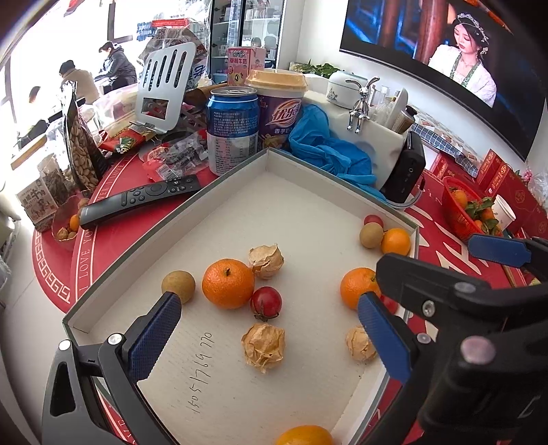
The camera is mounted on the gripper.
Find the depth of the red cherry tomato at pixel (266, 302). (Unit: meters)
0.140 m, roughly.
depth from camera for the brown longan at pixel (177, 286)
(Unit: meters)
Depth: 0.138 m.
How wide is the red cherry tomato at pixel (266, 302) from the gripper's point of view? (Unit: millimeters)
It's about 24 mm across.
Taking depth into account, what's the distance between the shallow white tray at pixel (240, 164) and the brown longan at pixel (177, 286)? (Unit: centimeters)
My estimate is 14.6 cm.
